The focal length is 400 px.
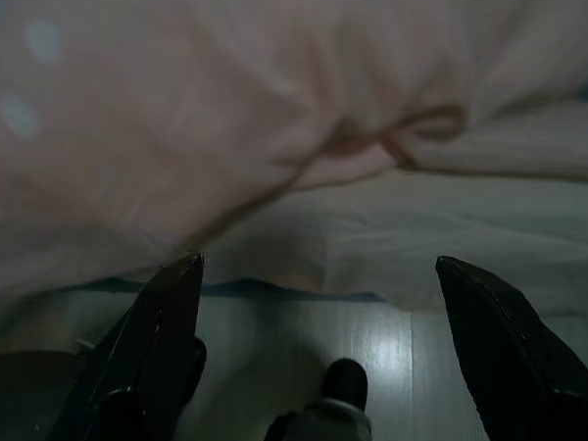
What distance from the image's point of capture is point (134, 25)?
0.136m

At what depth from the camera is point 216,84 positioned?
144mm

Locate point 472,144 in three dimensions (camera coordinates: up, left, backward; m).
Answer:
(0.037, -0.086, -0.189)

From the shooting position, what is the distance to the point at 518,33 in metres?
0.149

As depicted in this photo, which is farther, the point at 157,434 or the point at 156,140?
the point at 156,140

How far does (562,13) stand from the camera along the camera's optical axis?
0.148m

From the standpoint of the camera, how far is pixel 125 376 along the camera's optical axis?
65mm

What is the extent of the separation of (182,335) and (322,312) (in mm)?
563

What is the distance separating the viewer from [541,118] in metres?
0.184

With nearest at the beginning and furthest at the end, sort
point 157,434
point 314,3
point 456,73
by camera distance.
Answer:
point 157,434
point 314,3
point 456,73

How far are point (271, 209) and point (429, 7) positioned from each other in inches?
4.78

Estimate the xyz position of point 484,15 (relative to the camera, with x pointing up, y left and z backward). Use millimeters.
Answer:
(75, -70, -143)

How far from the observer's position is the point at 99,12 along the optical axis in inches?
5.38

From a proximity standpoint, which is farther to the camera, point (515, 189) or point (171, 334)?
point (515, 189)

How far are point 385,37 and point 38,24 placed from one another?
0.419ft

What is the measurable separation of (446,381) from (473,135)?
51.7 centimetres

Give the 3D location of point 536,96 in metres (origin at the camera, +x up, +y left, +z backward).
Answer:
(0.055, -0.107, -0.172)

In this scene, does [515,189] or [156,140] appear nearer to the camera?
[156,140]

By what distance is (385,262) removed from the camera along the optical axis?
0.835 ft

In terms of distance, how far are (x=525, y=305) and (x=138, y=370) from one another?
7.7 centimetres

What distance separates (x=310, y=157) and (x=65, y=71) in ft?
0.331

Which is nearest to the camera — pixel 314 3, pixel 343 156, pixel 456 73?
pixel 314 3

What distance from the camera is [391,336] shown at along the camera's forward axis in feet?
2.022
